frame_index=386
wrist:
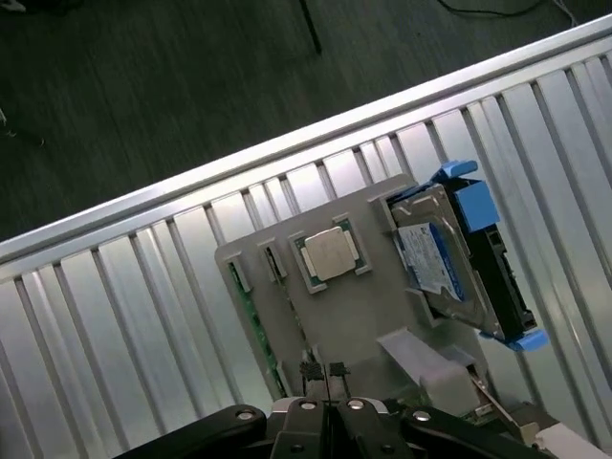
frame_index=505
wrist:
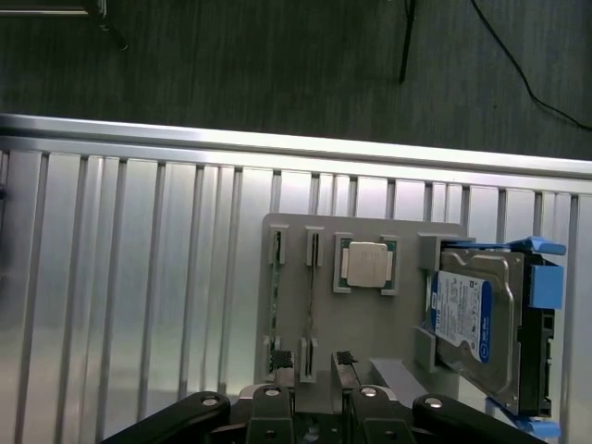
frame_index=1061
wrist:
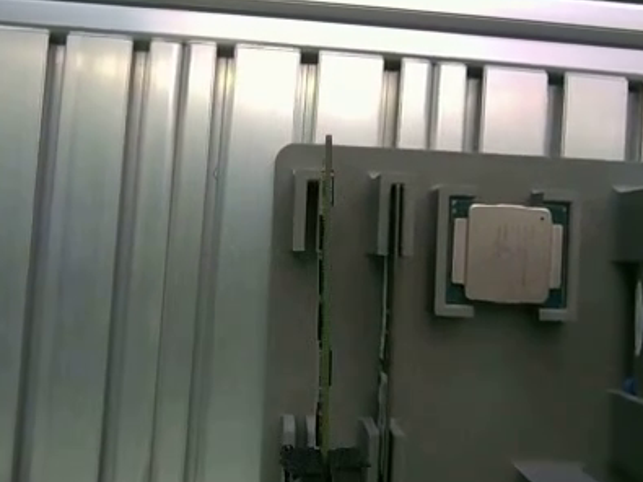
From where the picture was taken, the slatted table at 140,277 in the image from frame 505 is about 36.7 centimeters away.
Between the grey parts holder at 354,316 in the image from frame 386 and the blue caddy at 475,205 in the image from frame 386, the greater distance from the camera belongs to the grey parts holder.
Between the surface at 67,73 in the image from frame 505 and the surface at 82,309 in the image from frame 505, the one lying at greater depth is the surface at 67,73 in the image from frame 505.
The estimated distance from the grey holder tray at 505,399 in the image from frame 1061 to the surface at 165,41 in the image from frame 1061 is 23.0 centimeters.
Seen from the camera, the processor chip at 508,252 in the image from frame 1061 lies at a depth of 28.8 centimeters.
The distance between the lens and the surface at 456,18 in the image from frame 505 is 128.1 centimeters.
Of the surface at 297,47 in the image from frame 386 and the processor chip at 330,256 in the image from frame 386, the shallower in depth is the processor chip at 330,256 in the image from frame 386.
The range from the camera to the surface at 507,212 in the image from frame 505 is 38.4 centimeters.
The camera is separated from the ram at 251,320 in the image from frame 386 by 33.8 centimeters.
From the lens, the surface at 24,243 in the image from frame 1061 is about 29.0 centimeters away.
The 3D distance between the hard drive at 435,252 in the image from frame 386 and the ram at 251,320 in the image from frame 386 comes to 17.0 centimeters.
